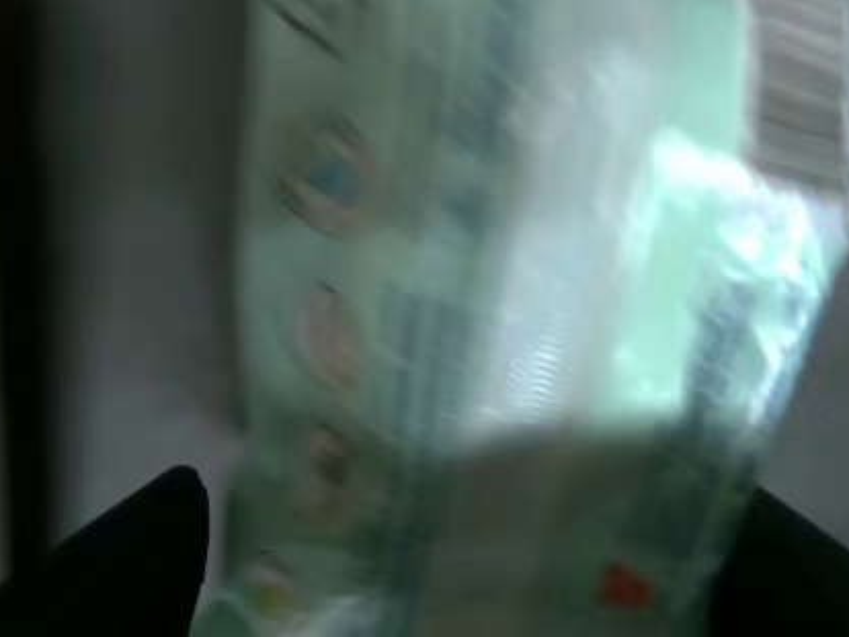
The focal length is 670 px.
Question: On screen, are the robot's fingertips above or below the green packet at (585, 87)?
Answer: Below.

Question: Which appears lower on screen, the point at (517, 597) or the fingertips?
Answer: The point at (517, 597).

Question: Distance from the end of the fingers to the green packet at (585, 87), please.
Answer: 62 mm.

